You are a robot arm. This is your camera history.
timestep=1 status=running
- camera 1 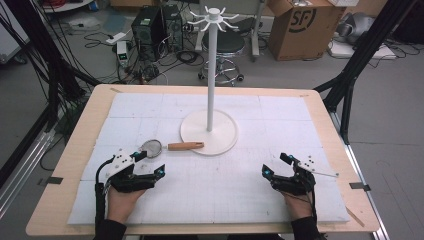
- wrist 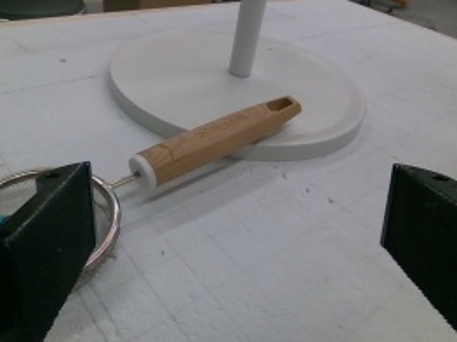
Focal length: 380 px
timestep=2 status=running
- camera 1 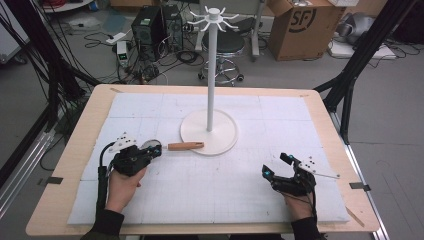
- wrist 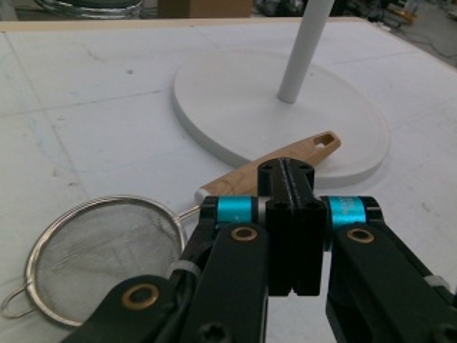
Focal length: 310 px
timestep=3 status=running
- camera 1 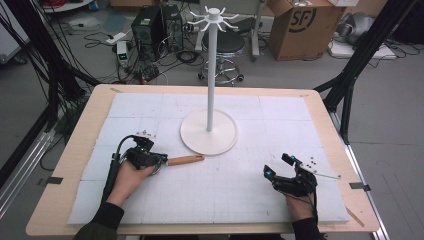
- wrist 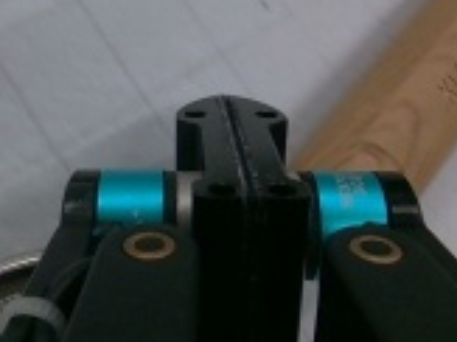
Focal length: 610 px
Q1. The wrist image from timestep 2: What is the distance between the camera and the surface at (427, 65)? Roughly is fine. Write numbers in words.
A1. Fifty centimetres.

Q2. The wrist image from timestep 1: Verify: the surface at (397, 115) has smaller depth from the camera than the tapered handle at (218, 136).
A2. No.

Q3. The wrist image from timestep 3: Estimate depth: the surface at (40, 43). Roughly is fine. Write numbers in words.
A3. Eleven centimetres.

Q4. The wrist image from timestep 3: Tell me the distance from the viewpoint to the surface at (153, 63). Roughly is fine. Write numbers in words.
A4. Twelve centimetres.

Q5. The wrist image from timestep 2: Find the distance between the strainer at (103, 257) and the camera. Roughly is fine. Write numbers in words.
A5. Sixteen centimetres.

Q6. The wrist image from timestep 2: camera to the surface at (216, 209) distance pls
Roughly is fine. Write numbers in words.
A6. Eight centimetres.

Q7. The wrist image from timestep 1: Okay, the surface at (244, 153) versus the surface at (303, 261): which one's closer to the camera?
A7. The surface at (303, 261).

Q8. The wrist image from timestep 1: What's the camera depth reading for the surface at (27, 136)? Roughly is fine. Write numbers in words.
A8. Twenty-two centimetres.

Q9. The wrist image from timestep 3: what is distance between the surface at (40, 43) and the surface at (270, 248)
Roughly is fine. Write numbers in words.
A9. Six centimetres.

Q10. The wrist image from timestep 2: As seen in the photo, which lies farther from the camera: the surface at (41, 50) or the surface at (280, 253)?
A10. The surface at (41, 50).

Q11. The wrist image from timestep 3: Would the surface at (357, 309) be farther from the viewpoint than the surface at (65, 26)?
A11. No.

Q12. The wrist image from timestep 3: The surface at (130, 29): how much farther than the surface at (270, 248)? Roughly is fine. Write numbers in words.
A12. Four centimetres.

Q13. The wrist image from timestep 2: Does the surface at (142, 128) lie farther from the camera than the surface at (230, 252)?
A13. Yes.

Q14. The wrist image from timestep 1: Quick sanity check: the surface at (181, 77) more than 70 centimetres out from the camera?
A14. No.

